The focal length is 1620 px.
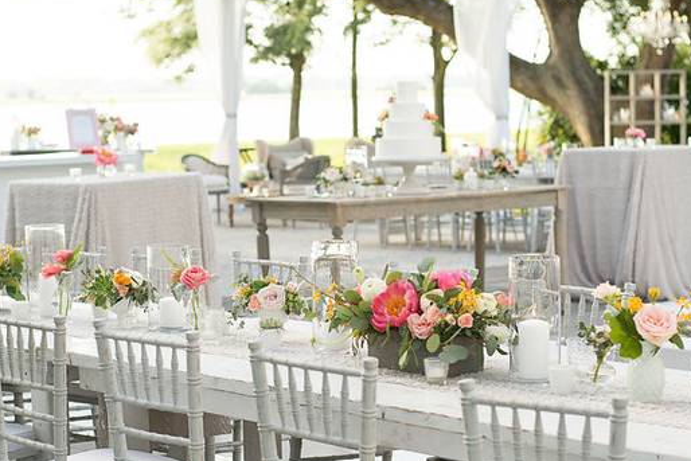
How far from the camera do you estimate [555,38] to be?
20.8m

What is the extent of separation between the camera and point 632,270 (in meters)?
10.7

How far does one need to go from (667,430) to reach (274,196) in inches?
274

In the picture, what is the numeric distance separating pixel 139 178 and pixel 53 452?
4.55 m

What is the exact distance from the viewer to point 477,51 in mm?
16471

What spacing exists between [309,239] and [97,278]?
36.3ft

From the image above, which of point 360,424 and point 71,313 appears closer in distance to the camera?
point 360,424

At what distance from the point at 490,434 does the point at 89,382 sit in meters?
1.73

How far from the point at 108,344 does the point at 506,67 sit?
1298 cm

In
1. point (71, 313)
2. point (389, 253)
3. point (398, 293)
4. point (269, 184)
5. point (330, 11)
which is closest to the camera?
point (398, 293)

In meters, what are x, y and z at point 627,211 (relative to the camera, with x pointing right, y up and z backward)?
(1.88, 0.12, -10.84)

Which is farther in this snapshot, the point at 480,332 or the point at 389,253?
the point at 389,253

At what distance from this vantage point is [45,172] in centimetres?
1242

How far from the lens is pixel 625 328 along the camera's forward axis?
11.8 feet

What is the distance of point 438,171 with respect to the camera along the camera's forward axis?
505 inches

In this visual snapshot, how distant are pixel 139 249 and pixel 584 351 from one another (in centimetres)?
178

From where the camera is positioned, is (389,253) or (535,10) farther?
(535,10)

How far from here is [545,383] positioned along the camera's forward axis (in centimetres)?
389

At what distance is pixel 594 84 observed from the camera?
20772 mm

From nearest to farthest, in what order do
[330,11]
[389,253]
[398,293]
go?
[398,293] → [389,253] → [330,11]

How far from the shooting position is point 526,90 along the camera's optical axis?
68.1 ft

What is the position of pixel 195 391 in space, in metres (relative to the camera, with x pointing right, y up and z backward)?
(-0.34, -0.37, -3.71)

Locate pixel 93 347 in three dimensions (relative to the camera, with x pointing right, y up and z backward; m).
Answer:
(-0.73, -0.34, -4.65)
